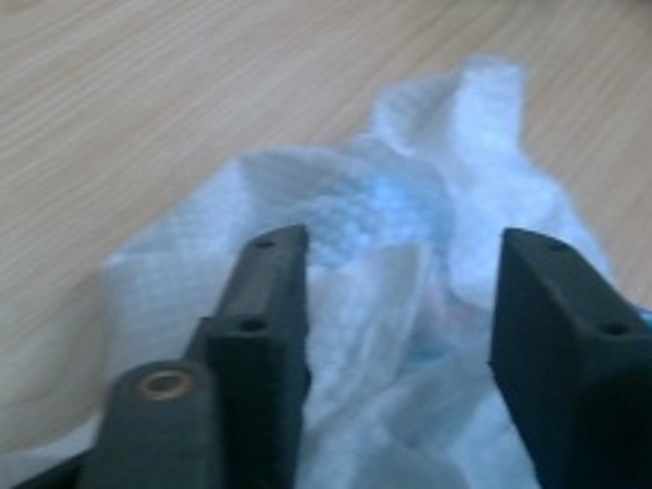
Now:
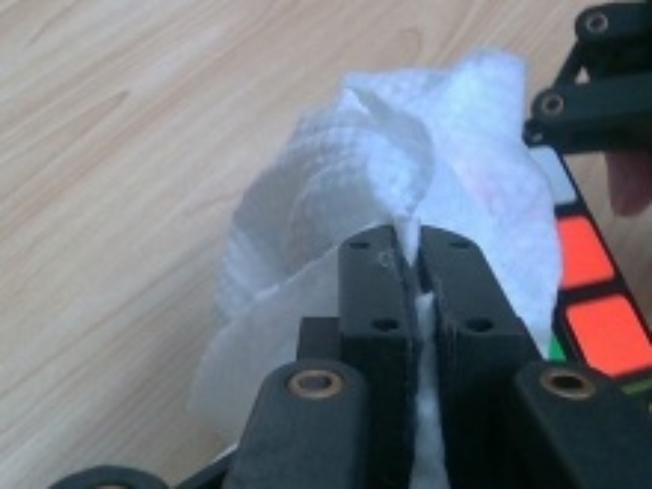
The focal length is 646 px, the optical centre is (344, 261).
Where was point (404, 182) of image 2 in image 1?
moved
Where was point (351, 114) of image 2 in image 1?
moved
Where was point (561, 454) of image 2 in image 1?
on the gripper
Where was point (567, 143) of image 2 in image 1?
moved
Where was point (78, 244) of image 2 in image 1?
out of view
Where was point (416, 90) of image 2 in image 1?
moved
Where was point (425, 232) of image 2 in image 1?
moved
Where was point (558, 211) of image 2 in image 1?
moved
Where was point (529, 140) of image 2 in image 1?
moved
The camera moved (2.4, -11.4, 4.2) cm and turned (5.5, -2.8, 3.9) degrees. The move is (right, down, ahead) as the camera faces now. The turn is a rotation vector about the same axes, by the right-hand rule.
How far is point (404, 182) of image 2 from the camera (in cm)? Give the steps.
Same point in image 1: it moved, so can't triangulate
Depth by eye ≈ 11.3 cm
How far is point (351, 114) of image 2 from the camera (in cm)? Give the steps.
Same point in image 1: it moved, so can't triangulate
Depth by eye ≈ 12.3 cm
